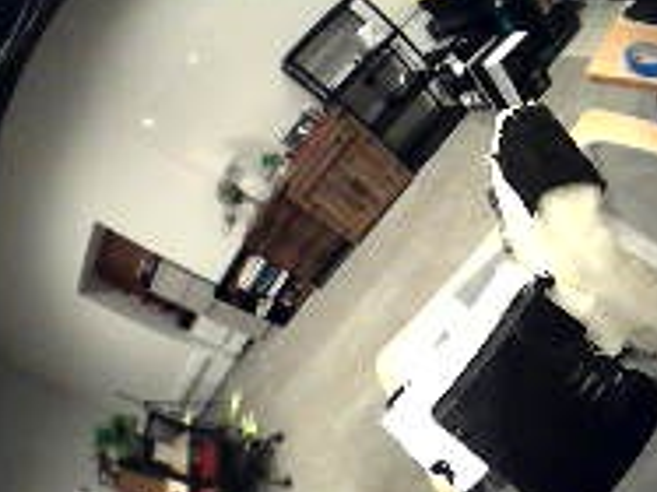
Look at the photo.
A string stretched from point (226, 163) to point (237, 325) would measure 1.71 meters.
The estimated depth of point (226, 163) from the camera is 2.17 meters.
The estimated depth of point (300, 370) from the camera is 2.10 meters.
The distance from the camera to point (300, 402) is 1.87 meters.
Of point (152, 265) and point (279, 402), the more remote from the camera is point (152, 265).
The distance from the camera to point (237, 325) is 2.83 meters.
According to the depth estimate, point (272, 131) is 2.16 meters from the camera.
